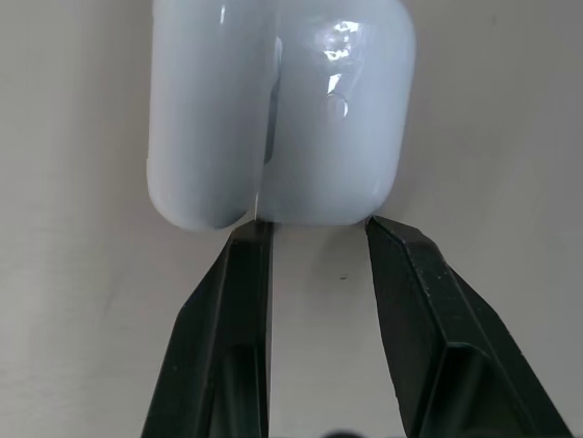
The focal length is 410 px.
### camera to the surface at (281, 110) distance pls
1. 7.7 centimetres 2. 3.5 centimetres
1.

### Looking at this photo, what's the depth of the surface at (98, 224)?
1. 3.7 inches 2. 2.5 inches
1.

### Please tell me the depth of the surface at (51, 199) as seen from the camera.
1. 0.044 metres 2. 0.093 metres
2.

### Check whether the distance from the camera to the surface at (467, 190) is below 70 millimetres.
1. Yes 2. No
2.

